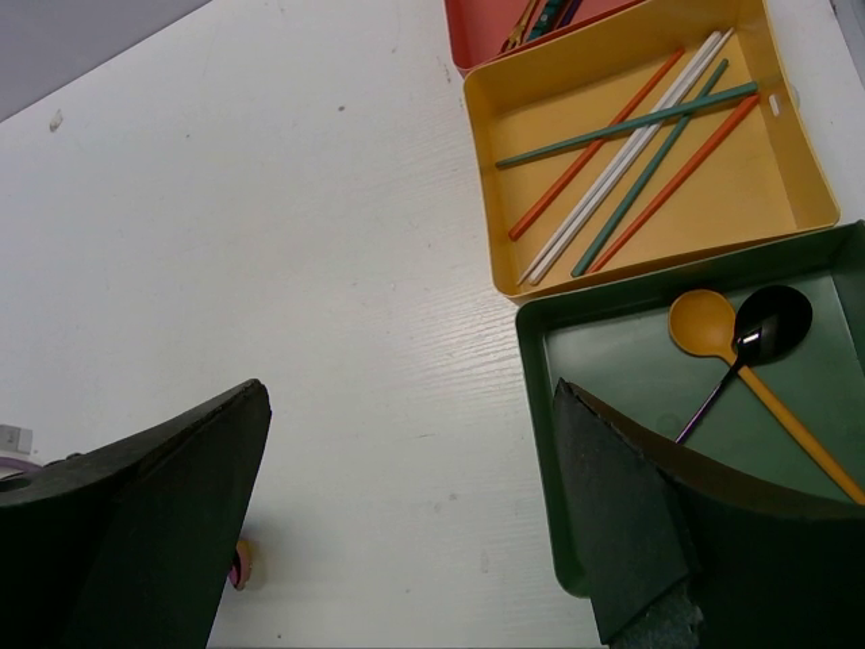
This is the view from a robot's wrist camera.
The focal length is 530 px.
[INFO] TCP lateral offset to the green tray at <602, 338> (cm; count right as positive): +12.8
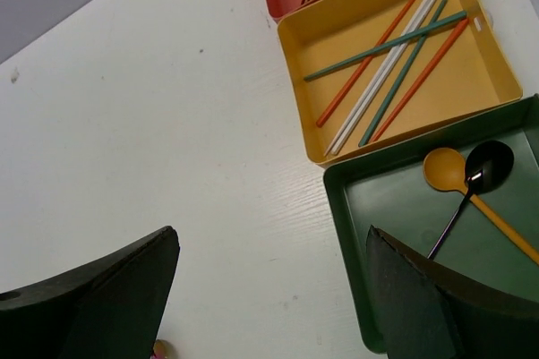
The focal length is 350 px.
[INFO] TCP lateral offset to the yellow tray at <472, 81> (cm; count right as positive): +19.9
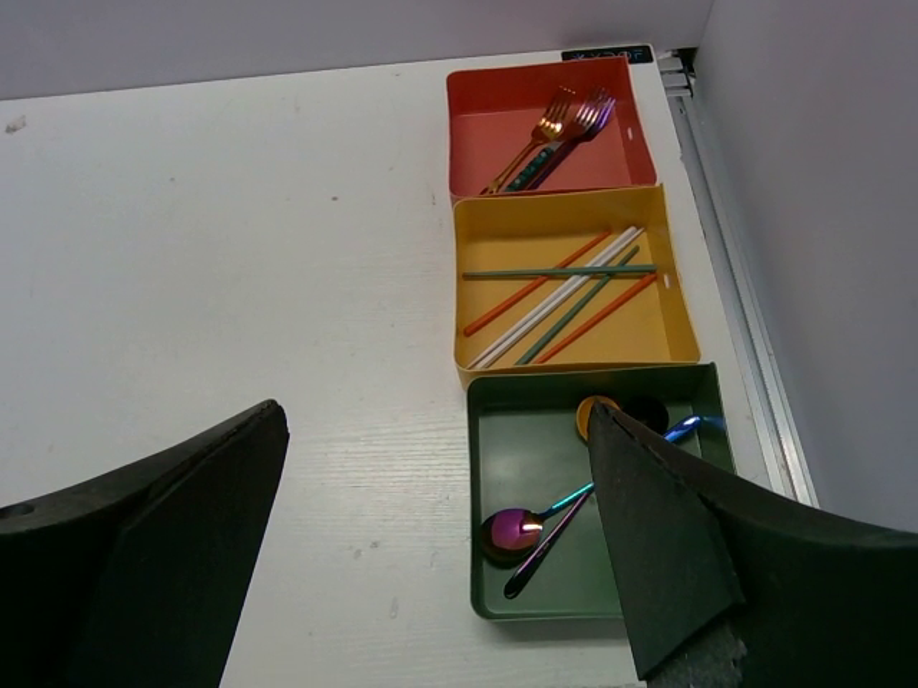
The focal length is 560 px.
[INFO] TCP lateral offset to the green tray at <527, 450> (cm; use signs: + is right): +6.4
